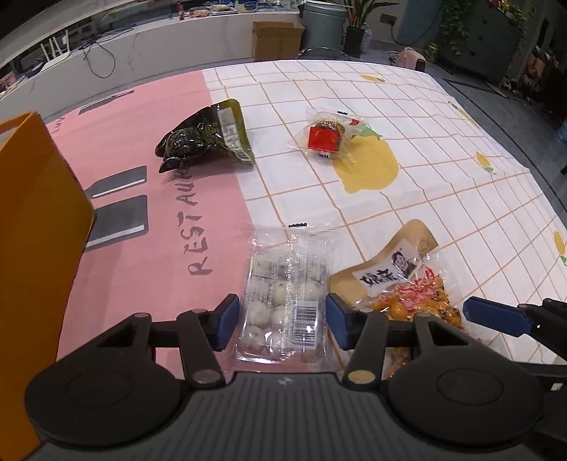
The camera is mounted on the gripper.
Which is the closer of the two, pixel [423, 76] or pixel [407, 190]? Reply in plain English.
pixel [407, 190]
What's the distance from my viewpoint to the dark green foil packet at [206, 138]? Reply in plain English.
Close to 0.221 metres.
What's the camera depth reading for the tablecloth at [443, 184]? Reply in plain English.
Roughly 0.251 metres from the viewpoint.
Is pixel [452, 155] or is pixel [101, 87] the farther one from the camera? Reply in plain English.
Pixel [101, 87] is further.
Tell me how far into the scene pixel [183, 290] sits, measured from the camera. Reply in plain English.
0.168 metres, roughly.
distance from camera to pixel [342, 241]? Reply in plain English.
The depth is 0.200 metres.
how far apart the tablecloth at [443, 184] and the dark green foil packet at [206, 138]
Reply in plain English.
About 0.250 metres, straight-line.
